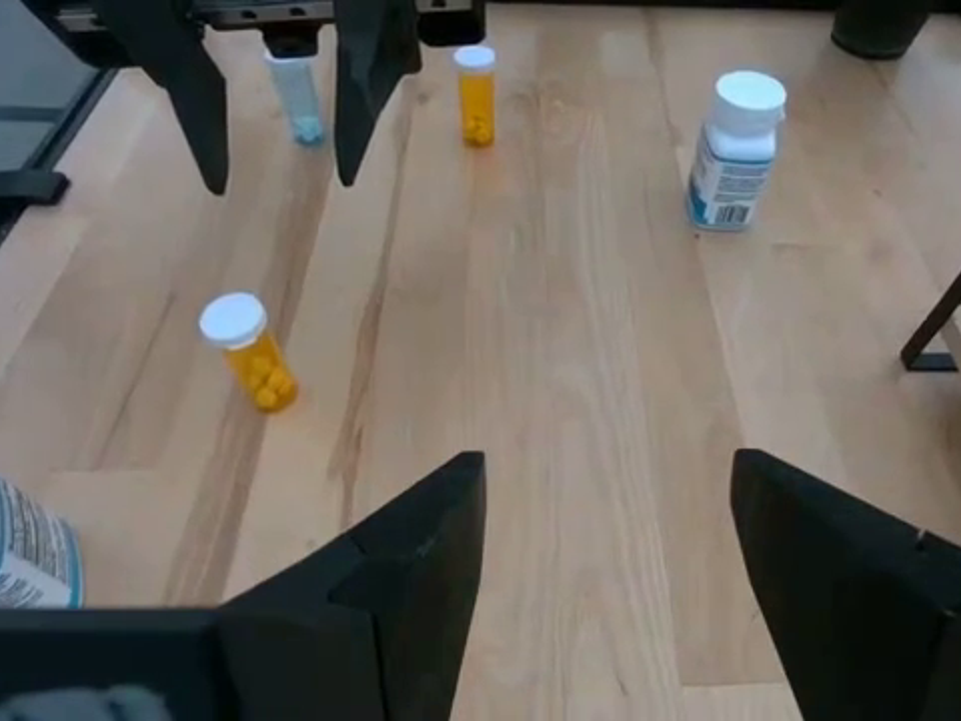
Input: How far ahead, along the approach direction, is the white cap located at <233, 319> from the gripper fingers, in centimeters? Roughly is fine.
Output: 17cm
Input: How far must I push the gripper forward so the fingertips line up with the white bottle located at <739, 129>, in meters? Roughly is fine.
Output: 0.28m
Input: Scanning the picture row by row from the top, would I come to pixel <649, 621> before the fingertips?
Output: No
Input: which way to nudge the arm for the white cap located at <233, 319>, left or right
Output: Left
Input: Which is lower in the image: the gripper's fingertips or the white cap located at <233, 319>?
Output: The gripper's fingertips
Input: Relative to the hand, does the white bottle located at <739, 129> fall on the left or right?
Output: Right
